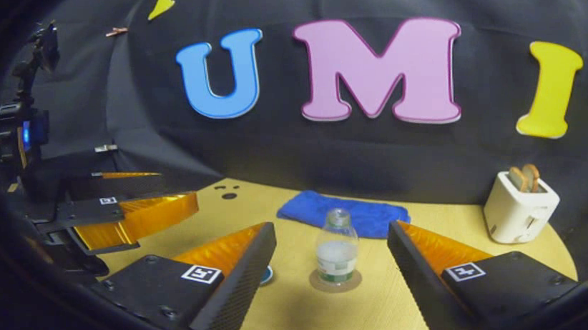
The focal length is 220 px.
For this image, is the point at (238, 77) less than 1 m away from the camera?
Answer:
Yes
Quick sanity check: the point at (179, 97) more than 0.3 m out from the camera?
Answer:
Yes
How far from the point at (179, 97) is the point at (297, 93)? Use a full sentence.
Answer:
Taking depth into account, the point at (297, 93) and the point at (179, 97) are 0.427 m apart.
